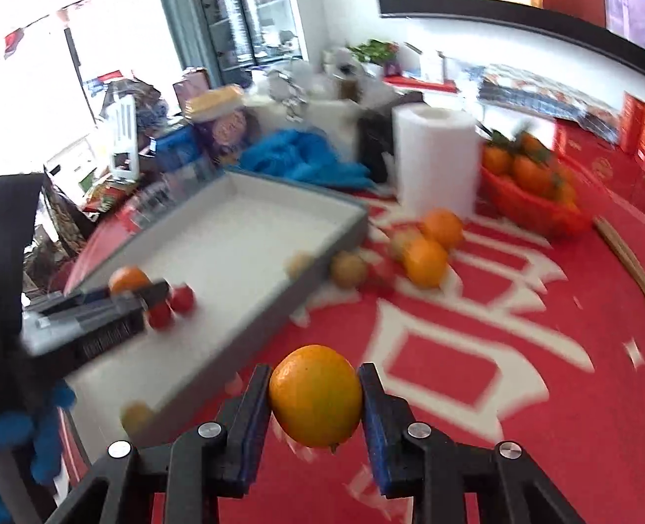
depth difference (pixel (245, 157) farther than pixel (403, 505)) ... 0.259m
pixel (496, 93) to pixel (247, 499) depth separation ... 0.991m
which nearer pixel (515, 174) or pixel (271, 319) ... pixel (271, 319)
pixel (314, 264) z distance from camera ... 0.218m
distance pixel (271, 319) to pixel (314, 264) ... 0.049m
real distance pixel (247, 499) to pixel (515, 174) ... 0.335m
